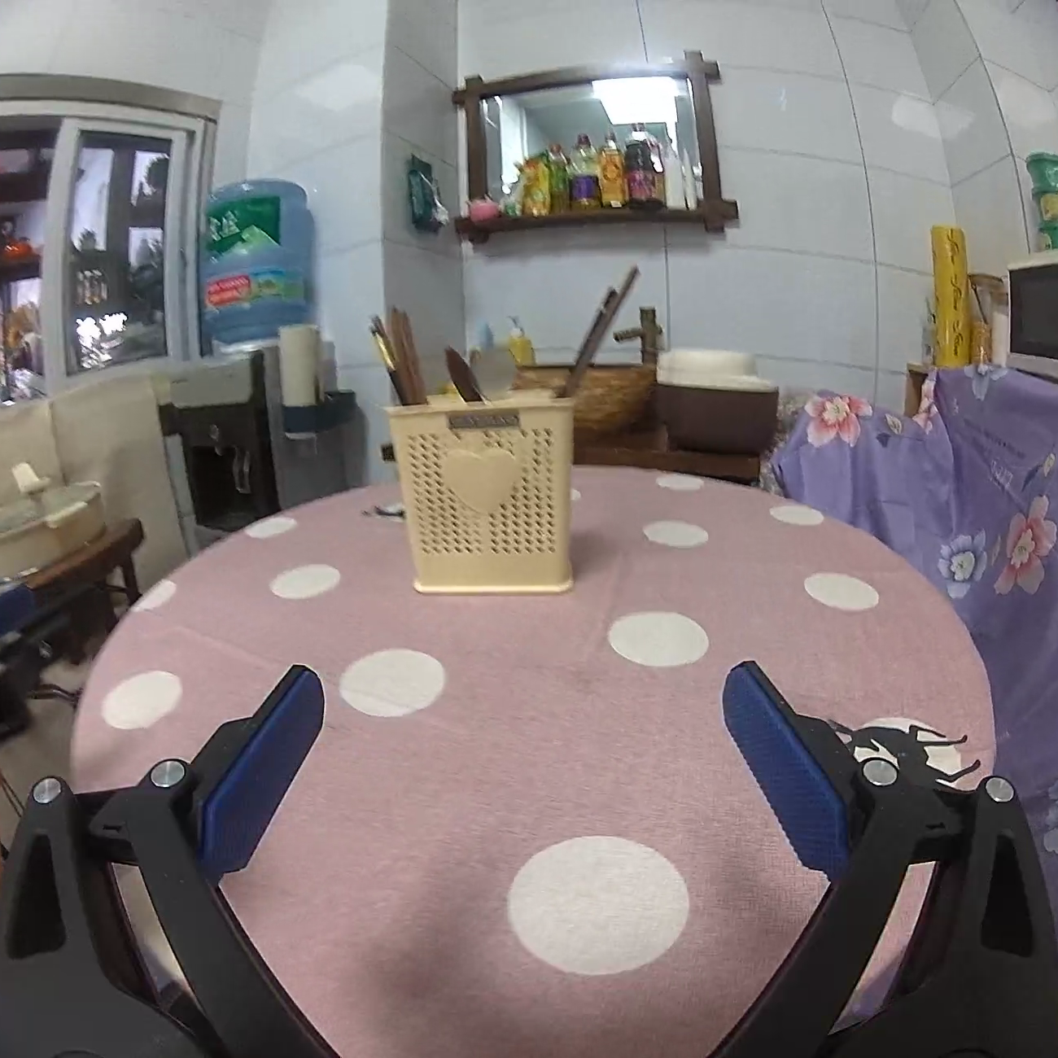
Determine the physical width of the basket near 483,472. roughly 132 millimetres
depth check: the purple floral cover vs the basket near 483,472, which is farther the purple floral cover
